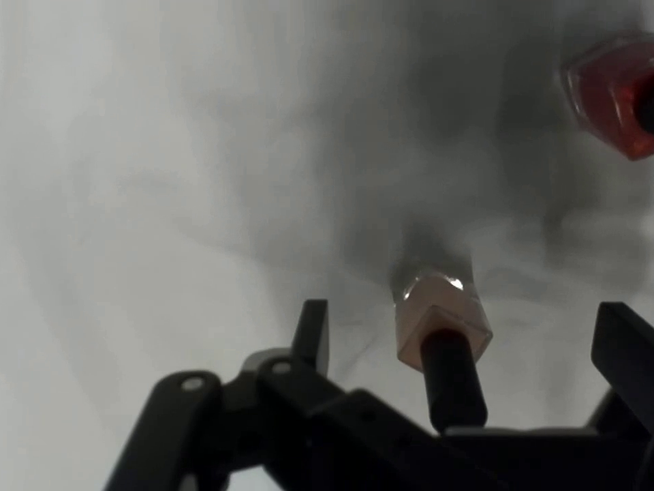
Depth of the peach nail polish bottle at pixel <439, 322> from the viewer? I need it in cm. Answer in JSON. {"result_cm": 17.7}
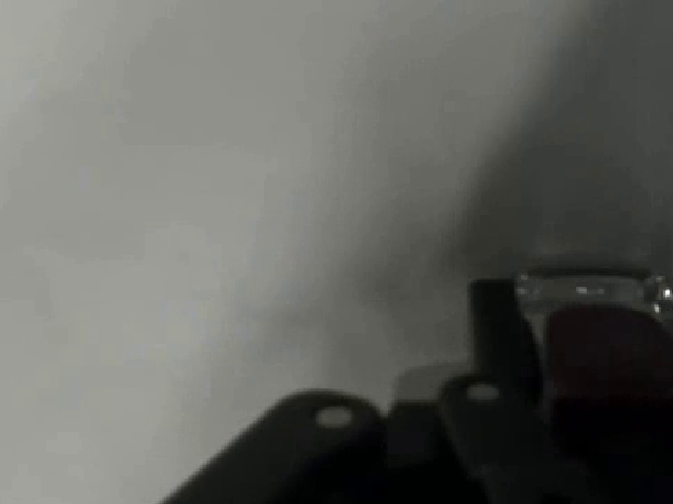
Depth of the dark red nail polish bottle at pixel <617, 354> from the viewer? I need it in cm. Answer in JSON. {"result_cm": 13.8}
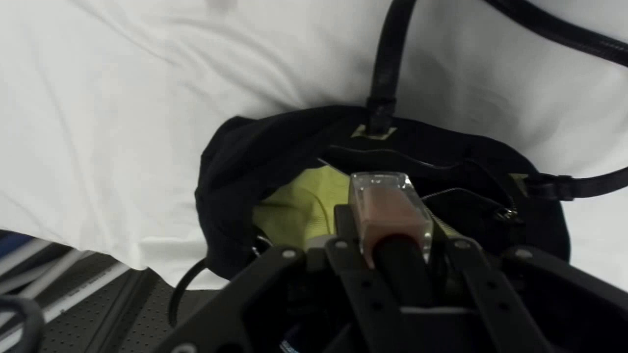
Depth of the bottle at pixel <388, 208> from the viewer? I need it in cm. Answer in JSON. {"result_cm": 14.0}
